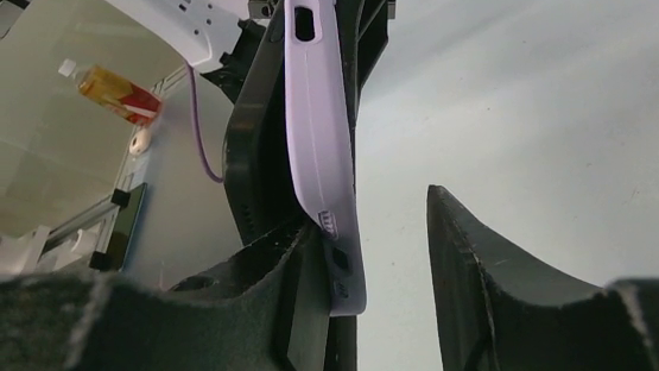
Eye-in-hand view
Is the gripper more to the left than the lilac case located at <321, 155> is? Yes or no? no
